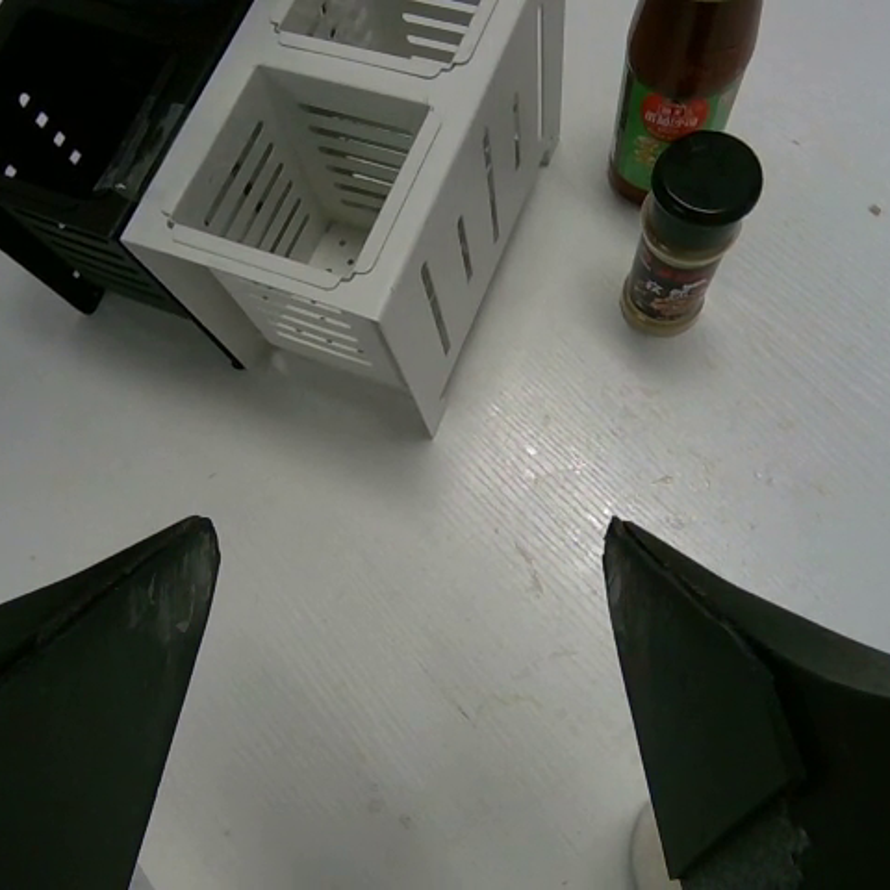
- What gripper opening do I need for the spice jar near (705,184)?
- 3.6 cm.
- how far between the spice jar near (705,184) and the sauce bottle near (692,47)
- 6.4 cm.
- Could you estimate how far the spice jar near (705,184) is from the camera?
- 26.9 cm.
